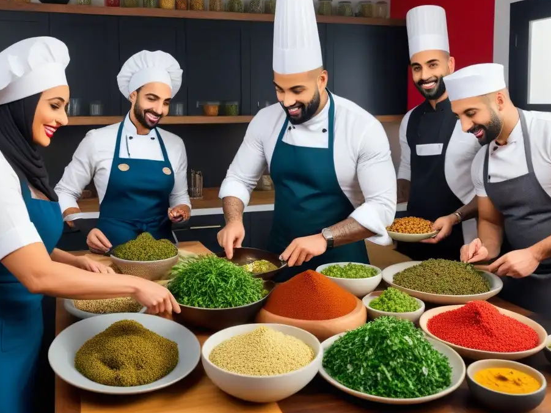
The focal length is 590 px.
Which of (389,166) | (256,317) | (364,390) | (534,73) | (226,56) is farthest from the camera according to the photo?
(226,56)

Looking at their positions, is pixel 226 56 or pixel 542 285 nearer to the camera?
pixel 542 285

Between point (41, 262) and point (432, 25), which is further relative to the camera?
point (432, 25)

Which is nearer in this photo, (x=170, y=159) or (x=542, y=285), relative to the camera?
(x=542, y=285)

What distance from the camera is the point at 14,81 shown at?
5.08ft

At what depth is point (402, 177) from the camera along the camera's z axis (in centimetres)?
364

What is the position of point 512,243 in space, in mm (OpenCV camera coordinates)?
(946, 147, 2339)

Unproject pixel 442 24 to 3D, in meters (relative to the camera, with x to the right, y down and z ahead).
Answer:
(0.93, -1.01, 3.24)

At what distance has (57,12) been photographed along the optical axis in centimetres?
423

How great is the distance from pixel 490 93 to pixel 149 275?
1432 mm

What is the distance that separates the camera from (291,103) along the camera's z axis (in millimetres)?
2428

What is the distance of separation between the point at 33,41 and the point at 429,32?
222cm

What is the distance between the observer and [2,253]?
1411mm

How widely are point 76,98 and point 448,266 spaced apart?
10.8ft

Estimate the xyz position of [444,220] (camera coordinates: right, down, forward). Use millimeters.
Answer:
(759, 64, 2639)

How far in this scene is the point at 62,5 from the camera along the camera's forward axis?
4221mm

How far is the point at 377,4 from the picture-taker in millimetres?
5110

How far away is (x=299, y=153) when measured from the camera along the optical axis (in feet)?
8.50

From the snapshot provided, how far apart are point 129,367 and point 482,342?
879mm

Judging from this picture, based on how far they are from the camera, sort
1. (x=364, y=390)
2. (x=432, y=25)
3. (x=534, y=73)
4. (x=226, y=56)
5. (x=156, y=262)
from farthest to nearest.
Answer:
(x=226, y=56) → (x=534, y=73) → (x=432, y=25) → (x=156, y=262) → (x=364, y=390)

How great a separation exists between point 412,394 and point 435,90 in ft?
7.27

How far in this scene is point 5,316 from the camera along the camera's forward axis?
1.61 m

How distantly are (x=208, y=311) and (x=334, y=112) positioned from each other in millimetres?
1284
